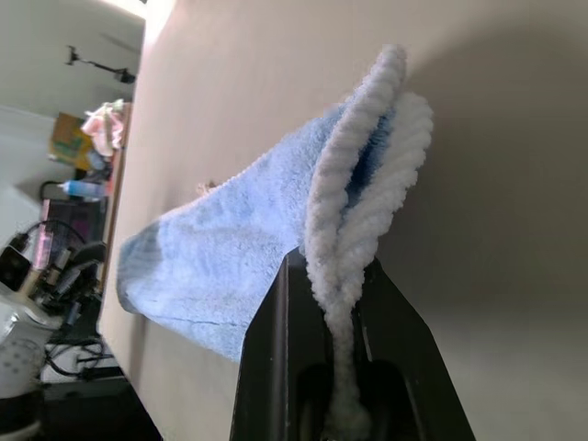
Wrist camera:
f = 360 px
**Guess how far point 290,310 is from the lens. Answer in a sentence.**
The distance between the lens and point 290,310 is 6.2 centimetres.

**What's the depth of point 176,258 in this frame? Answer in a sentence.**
The distance from the camera to point 176,258 is 23.5 centimetres.

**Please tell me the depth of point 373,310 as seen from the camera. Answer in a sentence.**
The distance from the camera to point 373,310 is 6.3 centimetres.

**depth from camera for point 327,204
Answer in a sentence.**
Looking through the camera, point 327,204 is about 7.2 centimetres away.

